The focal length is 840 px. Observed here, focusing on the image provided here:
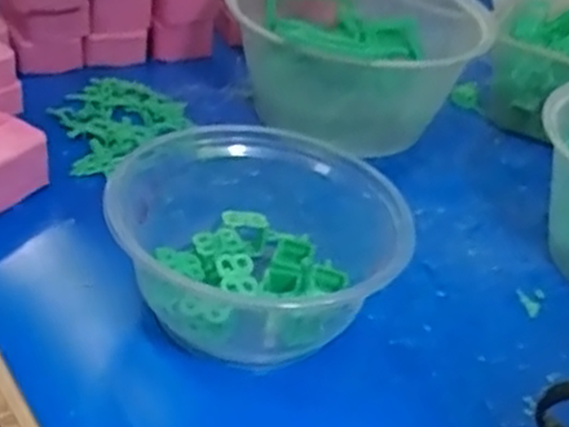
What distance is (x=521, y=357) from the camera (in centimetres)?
40.7

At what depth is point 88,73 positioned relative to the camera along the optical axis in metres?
0.579

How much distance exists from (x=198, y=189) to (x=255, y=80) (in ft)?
0.539

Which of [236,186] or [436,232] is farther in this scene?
[436,232]

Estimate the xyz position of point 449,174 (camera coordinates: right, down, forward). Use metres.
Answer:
(0.105, -0.024, 0.547)

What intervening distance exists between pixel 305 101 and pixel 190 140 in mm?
153

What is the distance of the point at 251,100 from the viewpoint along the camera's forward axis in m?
0.586

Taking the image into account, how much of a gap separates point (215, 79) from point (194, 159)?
0.197 m

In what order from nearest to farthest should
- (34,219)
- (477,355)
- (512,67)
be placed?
(477,355) < (34,219) < (512,67)

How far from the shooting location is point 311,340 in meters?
0.376

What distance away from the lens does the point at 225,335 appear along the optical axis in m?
0.380

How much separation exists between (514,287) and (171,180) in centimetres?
19.0

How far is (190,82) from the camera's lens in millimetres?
600

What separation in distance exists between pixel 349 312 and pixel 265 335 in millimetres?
39

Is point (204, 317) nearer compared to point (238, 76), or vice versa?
point (204, 317)

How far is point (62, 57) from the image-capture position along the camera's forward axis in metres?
0.582

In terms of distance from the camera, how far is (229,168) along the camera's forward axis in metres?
0.429

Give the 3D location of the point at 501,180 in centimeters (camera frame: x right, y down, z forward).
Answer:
(13.5, -2.0, 54.0)

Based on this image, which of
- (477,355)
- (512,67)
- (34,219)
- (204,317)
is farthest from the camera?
(512,67)

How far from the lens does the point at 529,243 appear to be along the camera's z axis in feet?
1.601

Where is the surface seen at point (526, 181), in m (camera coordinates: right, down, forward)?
(0.151, -0.019, 0.537)

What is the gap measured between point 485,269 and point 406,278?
50 millimetres
